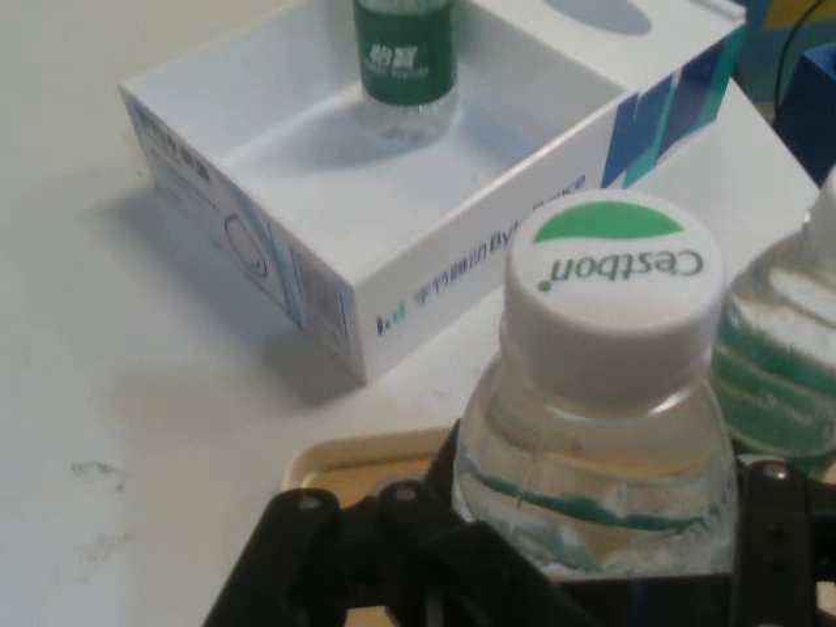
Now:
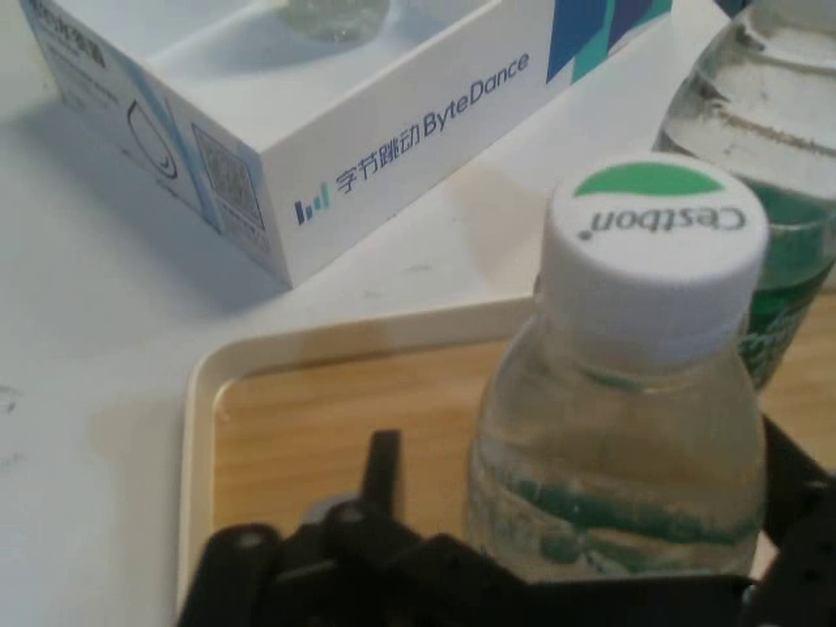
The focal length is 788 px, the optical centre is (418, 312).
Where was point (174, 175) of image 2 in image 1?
[264, 275]
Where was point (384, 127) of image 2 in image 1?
[456, 250]
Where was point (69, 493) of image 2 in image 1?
[175, 573]
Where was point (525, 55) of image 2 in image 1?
[582, 176]
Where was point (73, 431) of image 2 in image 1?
[177, 515]
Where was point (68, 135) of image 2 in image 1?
[165, 225]
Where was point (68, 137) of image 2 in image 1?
[165, 227]
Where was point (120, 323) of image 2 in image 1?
[216, 412]
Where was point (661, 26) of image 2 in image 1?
[707, 134]
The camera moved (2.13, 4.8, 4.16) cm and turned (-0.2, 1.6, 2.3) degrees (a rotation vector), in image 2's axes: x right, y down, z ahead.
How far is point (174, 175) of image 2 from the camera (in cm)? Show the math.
Same point in image 1: (264, 275)
Lens distortion: small
Corrected for the turn = (264, 275) rotated by (0.2, -1.6, -2.3) degrees = (240, 279)
Disparity in y = 279 - 175 = 104 px
Pixels from centre = 279 - 312 = -33 px
Depth = (focal length * move down - pixels from centre * move ahead) / disparity = (788 * 4.8 - (-33) * 4.16) / 104 = (3782.4 - (-137.28)) / 104 = 3919.68 / 104 = 37.7 cm
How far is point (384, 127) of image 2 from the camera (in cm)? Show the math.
Same point in image 1: (456, 250)
Lens distortion: small
Corrected for the turn = (456, 250) rotated by (0.2, -1.6, -2.3) degrees = (431, 246)
Disparity in y = 246 - 127 = 119 px
Pixels from centre = 246 - 312 = -66 px
Depth = (focal length * move down - pixels from centre * move ahead) / disparity = (788 * 4.8 - (-66) * 4.16) / 119 = (3782.4 - (-274.56)) / 119 = 4056.96 / 119 = 34.1 cm
